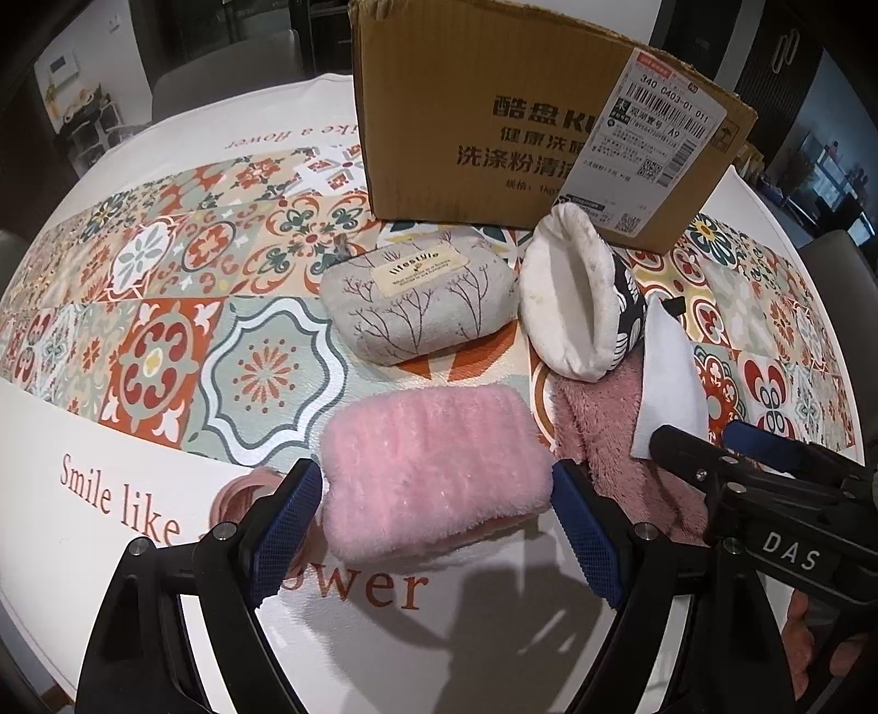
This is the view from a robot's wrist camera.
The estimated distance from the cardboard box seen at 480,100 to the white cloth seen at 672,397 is 17.2 centimeters.
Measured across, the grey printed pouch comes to 8.9 centimeters.
